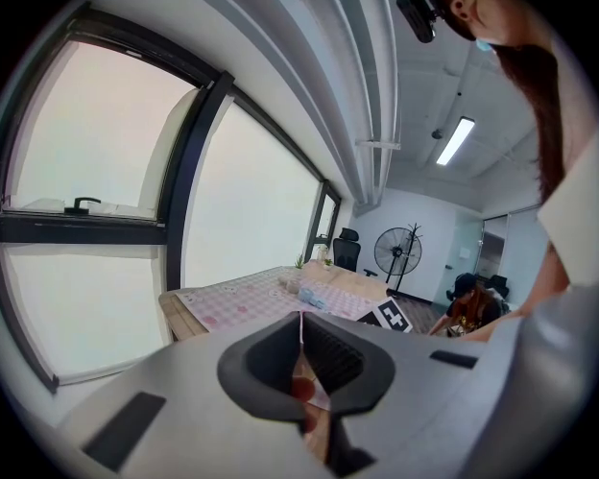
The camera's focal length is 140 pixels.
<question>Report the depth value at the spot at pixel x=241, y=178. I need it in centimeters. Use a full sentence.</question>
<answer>In this image, the depth of the spot at pixel x=241, y=178 is roughly 92.2 cm.</answer>
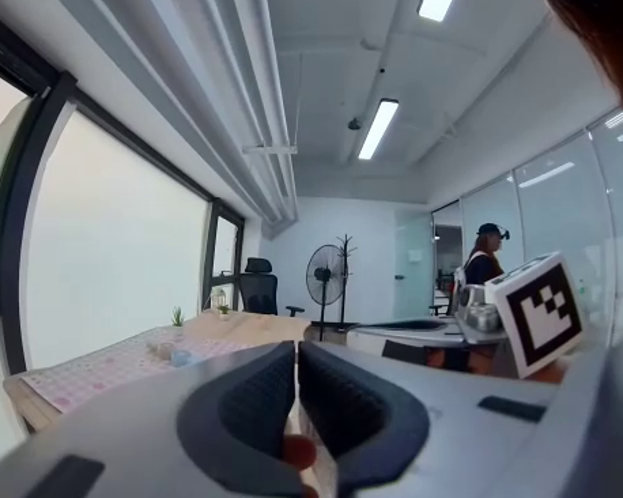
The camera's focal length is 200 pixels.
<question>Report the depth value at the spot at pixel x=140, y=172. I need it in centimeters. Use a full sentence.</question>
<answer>In this image, the depth of the spot at pixel x=140, y=172 is roughly 101.1 cm.</answer>
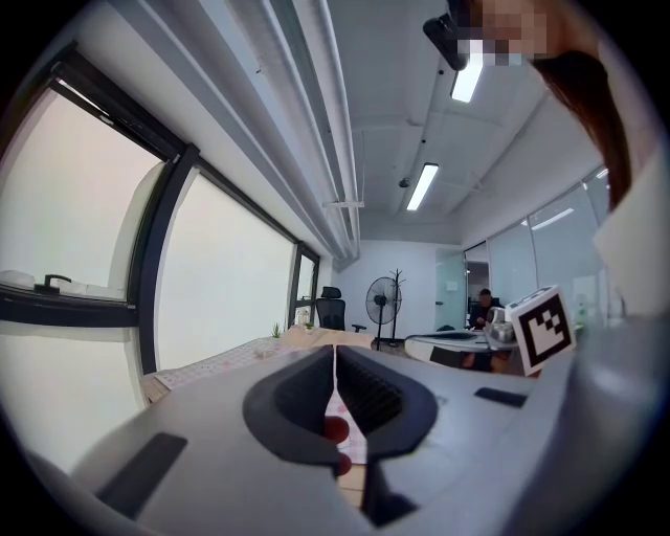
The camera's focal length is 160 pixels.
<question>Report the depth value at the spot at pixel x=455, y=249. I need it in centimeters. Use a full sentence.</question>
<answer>In this image, the depth of the spot at pixel x=455, y=249 is roughly 356.6 cm.</answer>
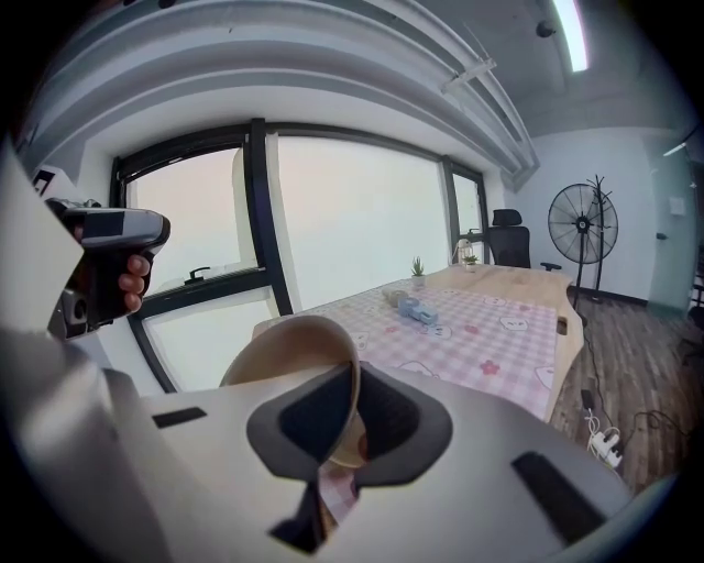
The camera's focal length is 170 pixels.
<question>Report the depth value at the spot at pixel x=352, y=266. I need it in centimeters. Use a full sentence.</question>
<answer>In this image, the depth of the spot at pixel x=352, y=266 is roughly 114.4 cm.</answer>
